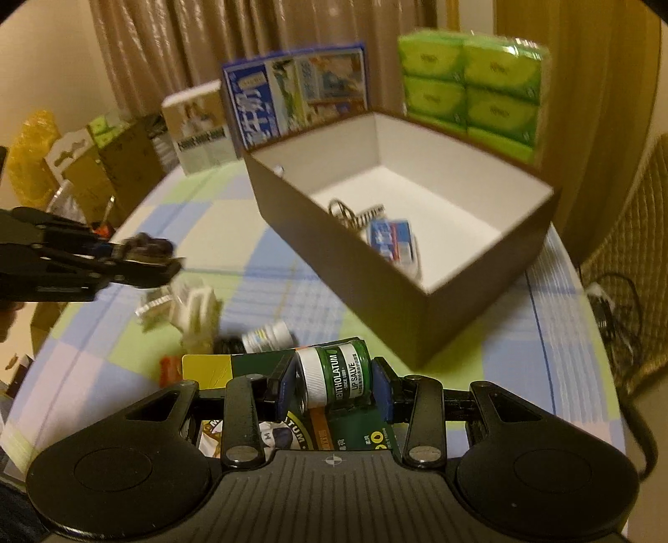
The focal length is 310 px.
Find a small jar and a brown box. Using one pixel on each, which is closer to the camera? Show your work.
Small jar: pixel (335, 372), depth ≈ 13.3 cm
Brown box: pixel (479, 211), depth ≈ 41.0 cm
Depths: 13.3 < 41.0
Closer: small jar
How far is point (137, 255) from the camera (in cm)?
21.7
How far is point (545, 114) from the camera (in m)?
0.37
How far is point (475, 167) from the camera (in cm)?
37.0
